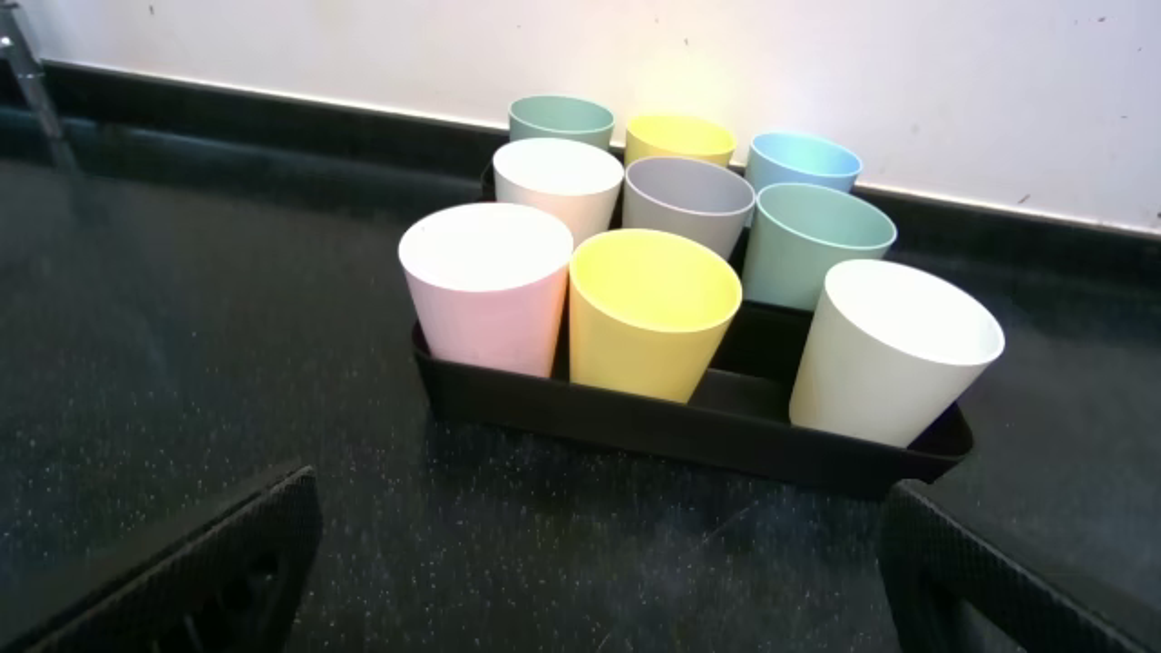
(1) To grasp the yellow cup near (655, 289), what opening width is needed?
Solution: about 2.6 in
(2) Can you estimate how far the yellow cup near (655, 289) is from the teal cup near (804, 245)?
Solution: about 3.1 in
